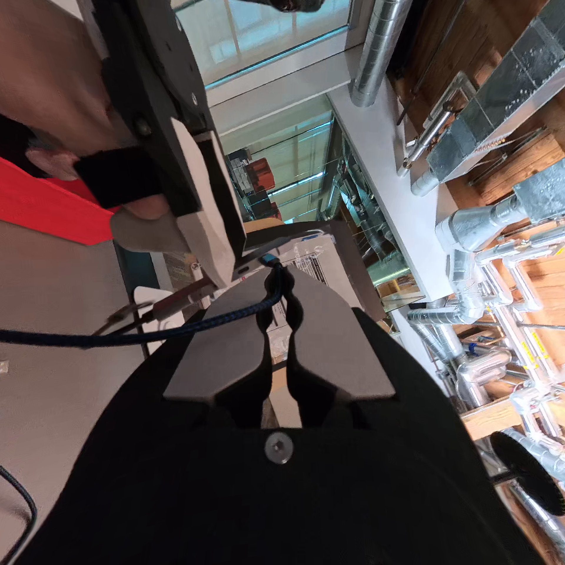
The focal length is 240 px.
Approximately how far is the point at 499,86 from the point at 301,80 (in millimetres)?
2240

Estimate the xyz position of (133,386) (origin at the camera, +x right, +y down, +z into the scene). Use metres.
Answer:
(-0.042, 0.029, 0.067)

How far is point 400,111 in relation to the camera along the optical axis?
9.737 feet

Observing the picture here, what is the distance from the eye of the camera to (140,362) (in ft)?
1.362

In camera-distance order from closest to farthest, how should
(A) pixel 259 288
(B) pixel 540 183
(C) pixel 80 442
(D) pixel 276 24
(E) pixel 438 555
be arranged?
(E) pixel 438 555
(A) pixel 259 288
(C) pixel 80 442
(B) pixel 540 183
(D) pixel 276 24

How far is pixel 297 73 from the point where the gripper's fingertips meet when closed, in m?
3.867

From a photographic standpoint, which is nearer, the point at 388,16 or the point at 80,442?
the point at 80,442

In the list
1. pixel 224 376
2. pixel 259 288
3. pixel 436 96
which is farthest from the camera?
pixel 436 96

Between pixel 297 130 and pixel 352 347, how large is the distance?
4.815 metres

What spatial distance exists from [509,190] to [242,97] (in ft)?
10.545

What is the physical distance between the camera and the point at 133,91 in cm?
8.9

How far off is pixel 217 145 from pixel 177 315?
50.9 centimetres

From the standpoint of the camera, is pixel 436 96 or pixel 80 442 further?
pixel 436 96

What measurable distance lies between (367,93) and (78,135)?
3644 mm

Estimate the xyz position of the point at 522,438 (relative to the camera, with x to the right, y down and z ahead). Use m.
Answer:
(2.557, 1.666, 2.526)

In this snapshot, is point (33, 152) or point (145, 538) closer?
point (145, 538)

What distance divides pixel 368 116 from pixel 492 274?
91.16 inches

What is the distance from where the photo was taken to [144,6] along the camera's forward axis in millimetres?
93

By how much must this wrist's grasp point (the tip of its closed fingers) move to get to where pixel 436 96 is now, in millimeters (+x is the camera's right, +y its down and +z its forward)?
(1835, -2201, 2671)

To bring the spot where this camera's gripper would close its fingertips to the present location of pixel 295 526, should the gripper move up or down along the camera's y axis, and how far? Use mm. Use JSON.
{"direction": "down", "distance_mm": 49}

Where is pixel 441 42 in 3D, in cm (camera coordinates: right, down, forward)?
(135.9, -204.9, 202.1)

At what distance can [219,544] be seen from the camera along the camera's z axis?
0.126 feet

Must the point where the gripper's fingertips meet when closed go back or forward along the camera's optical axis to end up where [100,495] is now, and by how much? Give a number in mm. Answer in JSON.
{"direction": "back", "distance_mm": 101}

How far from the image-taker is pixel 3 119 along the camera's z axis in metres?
0.159

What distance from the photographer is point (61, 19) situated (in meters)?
0.096

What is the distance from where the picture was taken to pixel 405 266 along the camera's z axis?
148.58 inches

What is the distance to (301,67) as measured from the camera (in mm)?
2965
